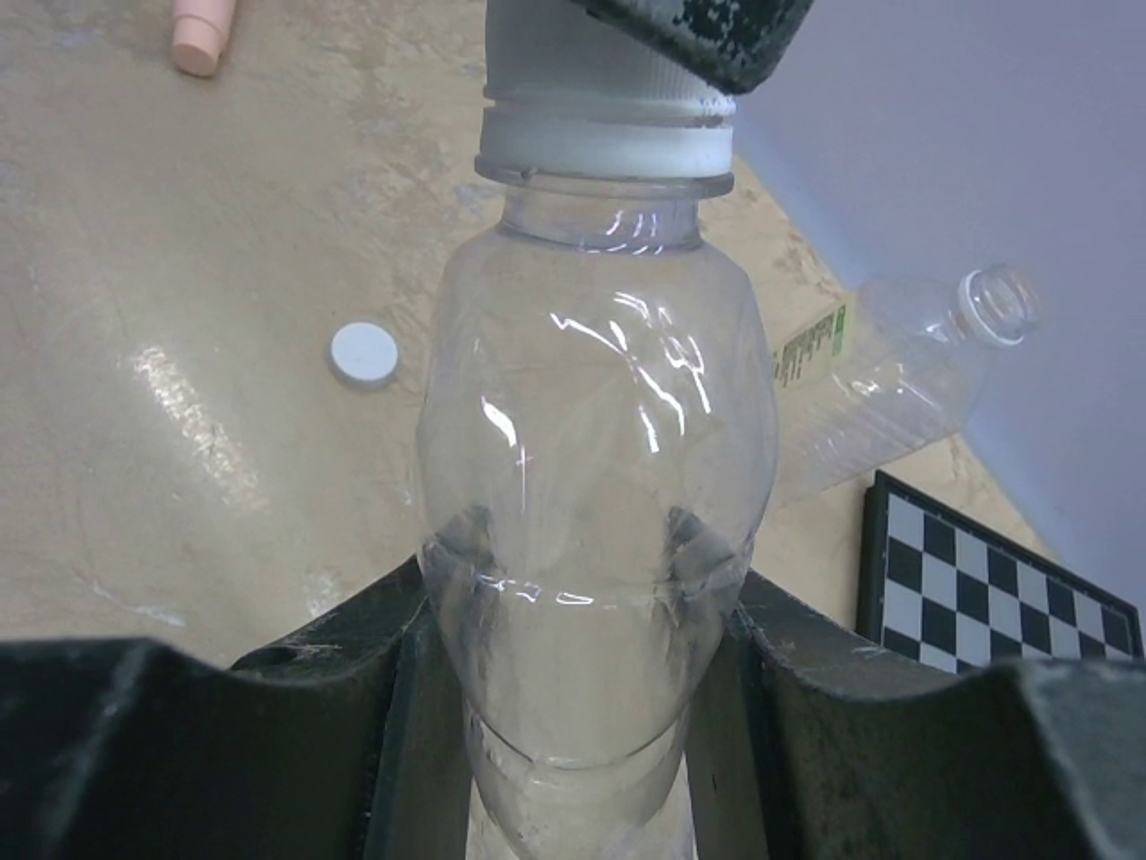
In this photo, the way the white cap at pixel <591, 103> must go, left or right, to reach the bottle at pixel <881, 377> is right.
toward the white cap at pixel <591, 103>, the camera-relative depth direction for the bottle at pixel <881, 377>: closer
